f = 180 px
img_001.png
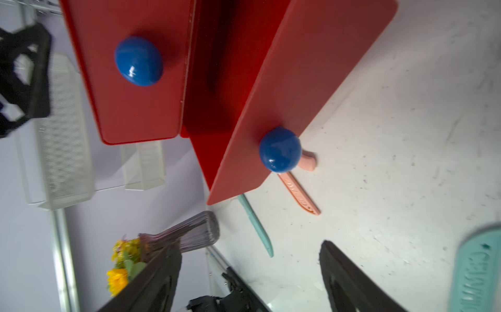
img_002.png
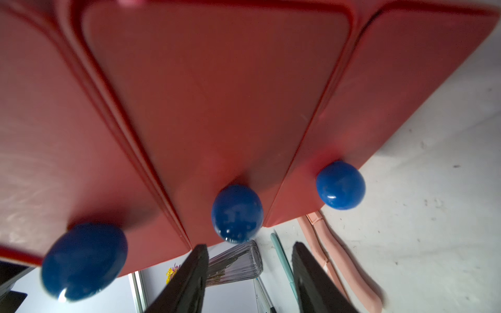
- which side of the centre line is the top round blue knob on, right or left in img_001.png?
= left
